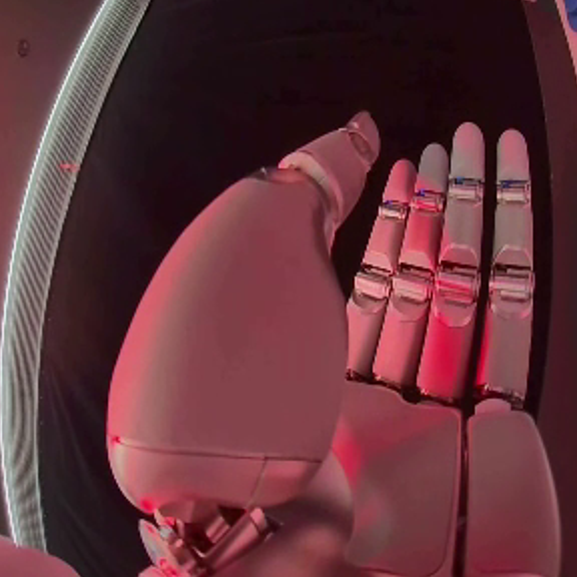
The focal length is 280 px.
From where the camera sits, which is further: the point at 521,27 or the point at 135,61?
the point at 135,61

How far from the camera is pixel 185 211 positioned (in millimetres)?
773

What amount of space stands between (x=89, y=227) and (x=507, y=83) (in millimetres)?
1470

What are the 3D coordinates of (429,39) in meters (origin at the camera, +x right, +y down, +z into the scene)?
(0.357, -0.497, 0.510)

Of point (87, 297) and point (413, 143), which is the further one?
point (87, 297)

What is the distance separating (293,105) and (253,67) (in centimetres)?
20.6

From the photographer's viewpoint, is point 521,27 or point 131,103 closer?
point 521,27

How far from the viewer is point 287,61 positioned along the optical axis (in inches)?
26.45

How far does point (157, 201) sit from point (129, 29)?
1.002 m

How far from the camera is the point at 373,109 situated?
0.569 meters

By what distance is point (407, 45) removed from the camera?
0.534 metres

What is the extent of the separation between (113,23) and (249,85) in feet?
3.437

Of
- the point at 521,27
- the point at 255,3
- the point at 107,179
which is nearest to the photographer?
the point at 521,27

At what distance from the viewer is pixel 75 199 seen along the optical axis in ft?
3.428

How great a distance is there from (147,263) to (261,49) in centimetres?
65.3

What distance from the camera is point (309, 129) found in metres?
0.633

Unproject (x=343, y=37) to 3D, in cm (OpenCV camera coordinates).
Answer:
(14.4, -54.7, 60.5)

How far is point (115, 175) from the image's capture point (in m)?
0.940

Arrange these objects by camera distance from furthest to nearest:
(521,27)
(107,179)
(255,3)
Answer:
(107,179) > (255,3) > (521,27)

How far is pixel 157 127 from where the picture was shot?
0.870 metres

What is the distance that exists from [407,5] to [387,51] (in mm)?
153

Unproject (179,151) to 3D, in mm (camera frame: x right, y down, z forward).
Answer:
(-363, -342, 808)

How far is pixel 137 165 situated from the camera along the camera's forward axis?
889 millimetres
